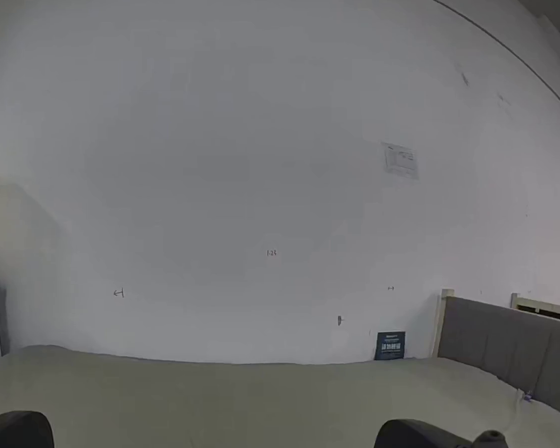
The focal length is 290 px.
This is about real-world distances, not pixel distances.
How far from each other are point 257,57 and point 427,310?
1539 mm

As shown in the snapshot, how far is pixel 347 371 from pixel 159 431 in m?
0.81

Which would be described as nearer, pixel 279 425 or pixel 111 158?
pixel 279 425

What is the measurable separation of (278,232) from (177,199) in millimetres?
445

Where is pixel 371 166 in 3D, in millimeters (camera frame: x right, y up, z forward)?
(452, 290, 1378)

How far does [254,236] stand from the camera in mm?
1197

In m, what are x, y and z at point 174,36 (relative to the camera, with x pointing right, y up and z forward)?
(-0.467, 1.001, 1.228)

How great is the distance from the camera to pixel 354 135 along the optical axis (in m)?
1.38

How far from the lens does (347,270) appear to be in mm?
1286

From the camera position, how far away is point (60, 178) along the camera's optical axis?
1026mm

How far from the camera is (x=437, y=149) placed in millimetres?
1514

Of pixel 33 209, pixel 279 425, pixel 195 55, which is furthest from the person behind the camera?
pixel 195 55

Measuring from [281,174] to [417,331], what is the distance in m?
1.05

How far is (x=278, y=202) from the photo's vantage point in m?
1.24

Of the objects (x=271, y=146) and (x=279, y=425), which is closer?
(x=279, y=425)

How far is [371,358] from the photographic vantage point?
1.27 m

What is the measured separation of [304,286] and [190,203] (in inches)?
23.71

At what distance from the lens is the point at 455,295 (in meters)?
1.44

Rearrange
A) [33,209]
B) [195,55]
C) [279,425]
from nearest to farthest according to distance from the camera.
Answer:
[279,425], [33,209], [195,55]

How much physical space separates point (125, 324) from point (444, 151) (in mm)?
1915

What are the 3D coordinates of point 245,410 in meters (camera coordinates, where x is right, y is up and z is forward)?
(-0.078, -0.518, 0.676)

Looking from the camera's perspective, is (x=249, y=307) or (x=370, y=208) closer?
(x=249, y=307)

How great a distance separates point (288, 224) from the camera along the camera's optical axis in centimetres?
124.0
